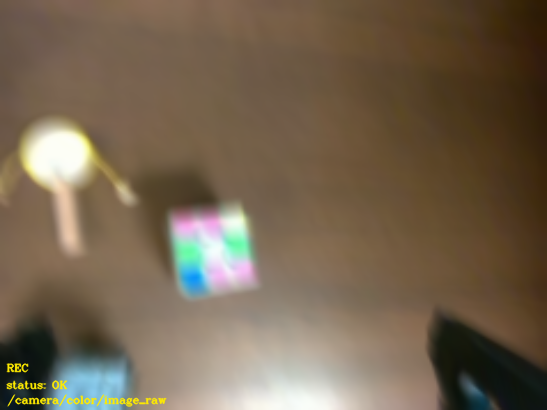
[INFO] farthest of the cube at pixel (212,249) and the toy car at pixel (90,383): cube
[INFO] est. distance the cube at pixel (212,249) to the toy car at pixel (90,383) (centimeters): 11.8
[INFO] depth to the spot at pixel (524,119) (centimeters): 49.1
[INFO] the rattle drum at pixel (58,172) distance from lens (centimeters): 28.0
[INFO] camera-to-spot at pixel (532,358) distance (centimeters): 44.8
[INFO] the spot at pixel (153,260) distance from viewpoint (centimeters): 31.1
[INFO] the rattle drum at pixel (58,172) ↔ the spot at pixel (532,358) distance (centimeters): 53.2
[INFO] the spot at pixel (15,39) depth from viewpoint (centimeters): 28.9
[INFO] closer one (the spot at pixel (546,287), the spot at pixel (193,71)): spot at pixel (193,71)
